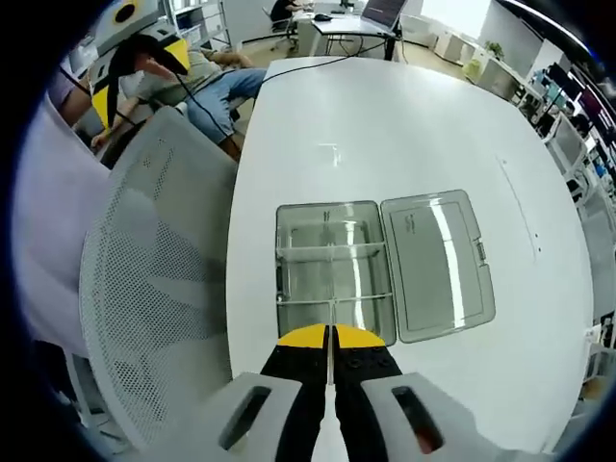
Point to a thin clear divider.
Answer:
[331, 310]

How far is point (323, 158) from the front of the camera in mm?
313

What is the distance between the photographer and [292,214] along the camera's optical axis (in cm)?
23.6

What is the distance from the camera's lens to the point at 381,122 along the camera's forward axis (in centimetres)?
35.2

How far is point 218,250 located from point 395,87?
0.574 m

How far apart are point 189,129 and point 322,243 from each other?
0.872ft

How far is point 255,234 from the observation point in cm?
26.4

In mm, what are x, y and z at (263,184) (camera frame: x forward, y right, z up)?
(293, -91, 77)

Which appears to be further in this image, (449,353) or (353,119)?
(353,119)

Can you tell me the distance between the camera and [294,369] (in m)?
0.066

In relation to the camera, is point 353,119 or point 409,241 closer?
point 409,241

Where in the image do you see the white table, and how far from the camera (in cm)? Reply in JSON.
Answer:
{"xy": [404, 125], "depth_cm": 35.4}

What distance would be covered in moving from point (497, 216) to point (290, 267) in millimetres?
384

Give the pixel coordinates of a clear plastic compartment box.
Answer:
(332, 274)

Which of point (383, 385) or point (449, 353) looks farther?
point (449, 353)

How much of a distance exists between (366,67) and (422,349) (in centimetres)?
72.0

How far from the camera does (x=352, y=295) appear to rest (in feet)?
0.774

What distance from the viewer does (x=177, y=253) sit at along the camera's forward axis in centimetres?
22.4

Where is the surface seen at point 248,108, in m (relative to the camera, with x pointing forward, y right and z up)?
(1.279, -0.580, 0.986)

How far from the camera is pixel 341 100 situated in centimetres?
37.9
